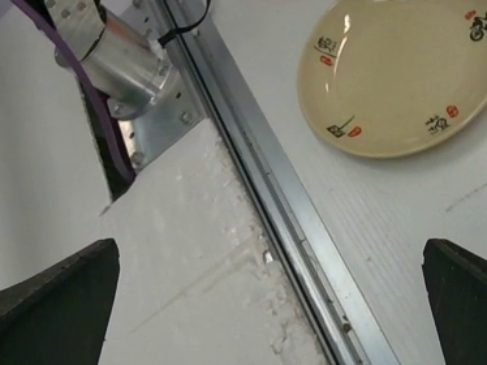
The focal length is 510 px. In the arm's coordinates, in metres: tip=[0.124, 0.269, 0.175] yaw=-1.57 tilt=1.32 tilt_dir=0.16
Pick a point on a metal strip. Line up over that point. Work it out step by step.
Metal strip: at (283, 233)
Spot straight below the gripper: (433, 328)
Gap right in the picture ≈ -0.098 m
Gap up in the picture ≈ 0.074 m
Picture right, in the arm's axes = (cos(yaw), sin(yaw)) = (cos(-1.57), sin(-1.57)) = (0.001, -1.000)
Picture up, in the arm's axes = (-sin(yaw), cos(yaw)) = (1.000, 0.001)
Move = gap right * picture right + gap up * picture up = -0.098 * (0.001, -1.000) + 0.074 * (1.000, 0.001) = (0.074, 0.098) m
Goal = tip + move = (0.124, 0.269) + (0.074, 0.098) = (0.198, 0.367) m
Distance to move = sqrt(0.074^2 + 0.098^2) = 0.123 m
Lined up to begin with (within 0.02 m)? 0.123 >= 0.02, so no
